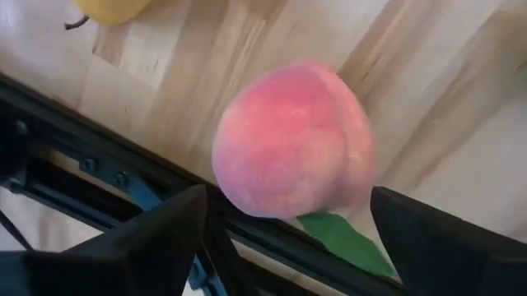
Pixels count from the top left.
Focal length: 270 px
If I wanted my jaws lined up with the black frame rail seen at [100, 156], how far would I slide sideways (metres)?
Left: 0.116 m.
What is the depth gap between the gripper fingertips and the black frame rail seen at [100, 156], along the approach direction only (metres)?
Approx. 0.060 m.
